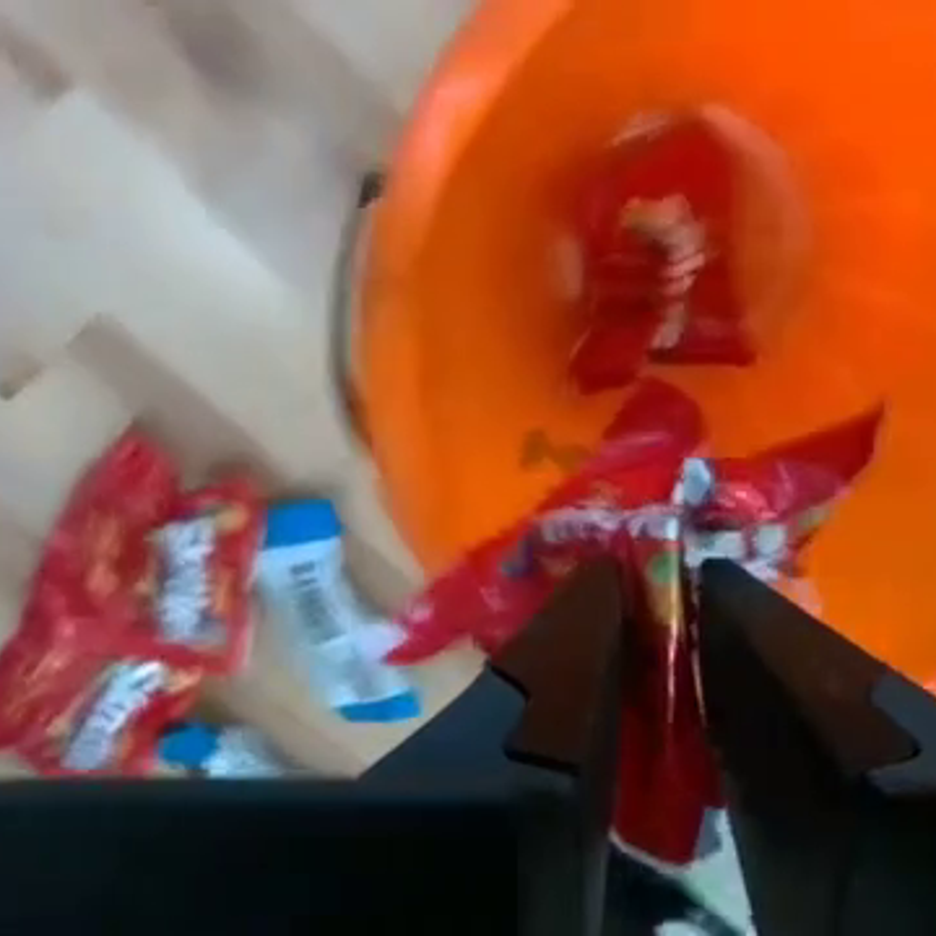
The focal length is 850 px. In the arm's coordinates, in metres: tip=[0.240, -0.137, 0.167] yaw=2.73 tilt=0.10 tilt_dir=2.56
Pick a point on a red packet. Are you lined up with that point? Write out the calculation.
Red packet: at (659, 620)
Spot straight below the gripper: (679, 606)
Gap right in the picture ≈ -0.004 m
Gap up in the picture ≈ 0.005 m
Picture right, in the arm's axes = (cos(yaw), sin(yaw)) = (cos(2.73), sin(2.73)) = (-0.916, 0.400)
Picture up, in the arm's axes = (-sin(yaw), cos(yaw)) = (-0.400, -0.916)
Move = gap right · picture right + gap up · picture up = -0.004 · (-0.916, 0.400) + 0.005 · (-0.400, -0.916) = (0.002, -0.006) m
Goal = tip + move = (0.240, -0.137) + (0.002, -0.006) = (0.242, -0.143) m
Distance to move = √(0.002² + (-0.006)²) = 0.006 m
Lined up (within 0.02 m)? 0.006 < 0.02, so yes
